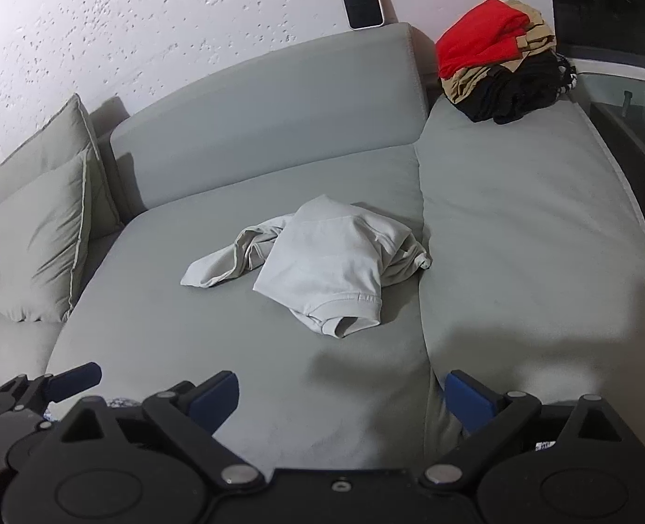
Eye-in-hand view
Euclidean distance the surface at (579, 388) to the surface at (304, 222): 372mm
greater camera distance (the surface at (304, 222), the surface at (349, 424)): the surface at (304, 222)
which nearer the surface at (332, 139) vs the surface at (579, 388): the surface at (579, 388)
farther one between the surface at (565, 60) and the surface at (626, 221): the surface at (565, 60)
the surface at (295, 309) camera distance: 423mm
the surface at (565, 60) to the surface at (295, 309) straight line: 616mm
